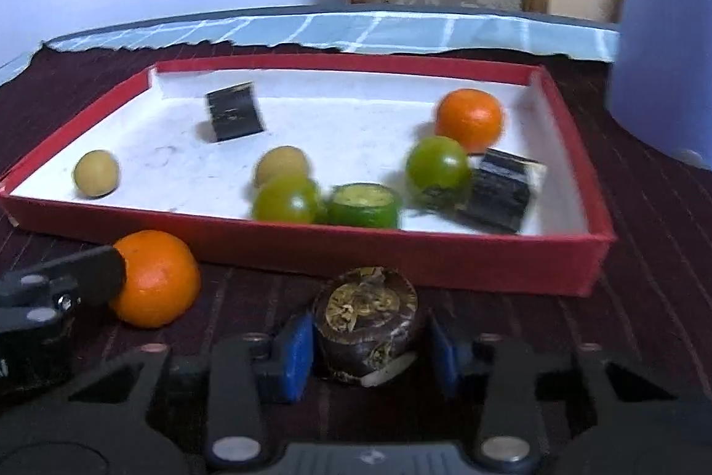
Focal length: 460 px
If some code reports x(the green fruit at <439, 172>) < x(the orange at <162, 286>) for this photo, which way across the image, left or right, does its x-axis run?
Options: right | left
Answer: left
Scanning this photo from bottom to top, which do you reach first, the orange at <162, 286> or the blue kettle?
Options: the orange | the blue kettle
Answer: the orange
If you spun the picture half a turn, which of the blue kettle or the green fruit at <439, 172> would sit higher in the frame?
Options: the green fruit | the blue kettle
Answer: the green fruit
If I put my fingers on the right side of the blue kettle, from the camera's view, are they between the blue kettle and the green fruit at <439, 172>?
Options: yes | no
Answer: no
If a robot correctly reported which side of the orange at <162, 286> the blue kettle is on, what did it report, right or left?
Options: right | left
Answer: right
